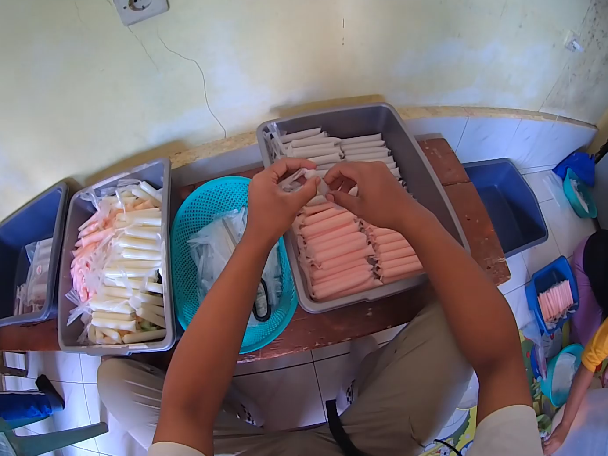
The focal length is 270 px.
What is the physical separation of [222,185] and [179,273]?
18.9 centimetres

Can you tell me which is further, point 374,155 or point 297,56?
point 374,155

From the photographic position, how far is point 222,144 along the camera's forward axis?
0.607 meters

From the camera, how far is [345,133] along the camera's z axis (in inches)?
22.81

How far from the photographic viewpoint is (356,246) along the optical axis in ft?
1.587

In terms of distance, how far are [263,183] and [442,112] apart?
61.3 cm

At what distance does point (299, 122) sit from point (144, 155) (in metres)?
0.389

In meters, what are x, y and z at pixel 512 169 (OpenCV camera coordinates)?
(0.872, -0.262, 0.854)

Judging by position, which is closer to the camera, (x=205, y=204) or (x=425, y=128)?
(x=205, y=204)

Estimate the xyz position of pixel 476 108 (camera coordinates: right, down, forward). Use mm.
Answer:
(544, -385, 659)

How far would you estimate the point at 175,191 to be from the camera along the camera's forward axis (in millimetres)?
626

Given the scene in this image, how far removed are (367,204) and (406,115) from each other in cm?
43.8

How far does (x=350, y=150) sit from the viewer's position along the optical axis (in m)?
0.583

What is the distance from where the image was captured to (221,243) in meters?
0.510

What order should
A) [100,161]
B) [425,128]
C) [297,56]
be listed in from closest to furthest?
[297,56], [100,161], [425,128]

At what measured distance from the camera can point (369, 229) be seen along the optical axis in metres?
0.525

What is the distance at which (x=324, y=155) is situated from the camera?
52.6 centimetres

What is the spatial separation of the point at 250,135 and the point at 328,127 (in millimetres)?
191

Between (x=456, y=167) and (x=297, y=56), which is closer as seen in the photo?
(x=297, y=56)

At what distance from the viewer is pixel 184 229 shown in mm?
484

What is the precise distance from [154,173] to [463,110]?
0.844 meters

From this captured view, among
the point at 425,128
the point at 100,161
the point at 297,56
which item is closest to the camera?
the point at 297,56

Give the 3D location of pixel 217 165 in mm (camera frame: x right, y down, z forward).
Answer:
(-207, -153, 617)
